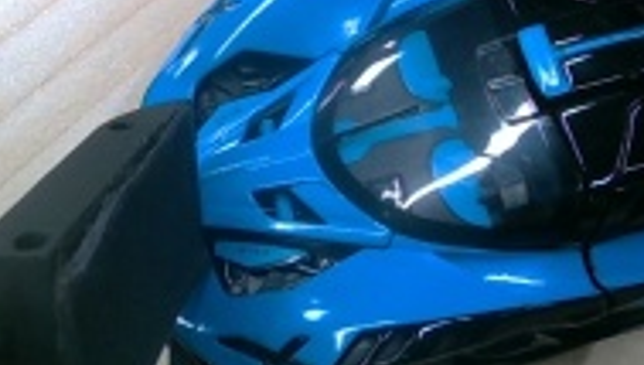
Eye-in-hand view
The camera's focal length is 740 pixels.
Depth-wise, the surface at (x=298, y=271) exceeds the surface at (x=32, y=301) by 3.3 centimeters.
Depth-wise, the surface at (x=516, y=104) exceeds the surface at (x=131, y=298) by 2.2 centimeters.
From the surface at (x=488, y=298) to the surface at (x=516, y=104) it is 2.7 centimeters.
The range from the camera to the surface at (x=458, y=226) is 9.9 centimeters.
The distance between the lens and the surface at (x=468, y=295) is 9.6 centimeters.
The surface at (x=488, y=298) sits 9.6 centimeters from the camera.
